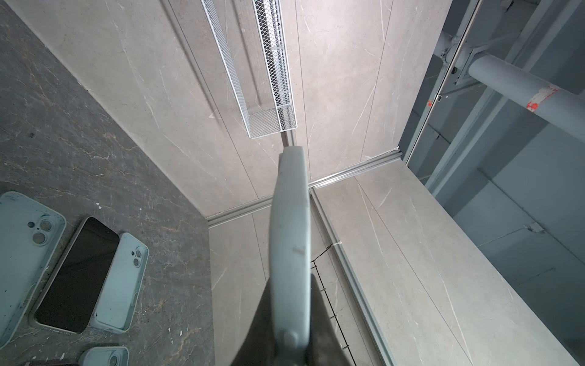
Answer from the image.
(1) If you faced the camera, which of your ears, right or left, would be nearer to the phone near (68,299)?
Solution: right
(2) Suppose the pale blue case near (112,315) gets bumped leftward in the photo. Does that move it toward the centre?
Solution: no
(3) Which half of the photo could be discarded by mistake without losing the phone, left or right?
Solution: right
(4) Pushed sideways the short way to the frame's border, which border does the pale blue case near (112,315) hit, left or right?
Solution: left
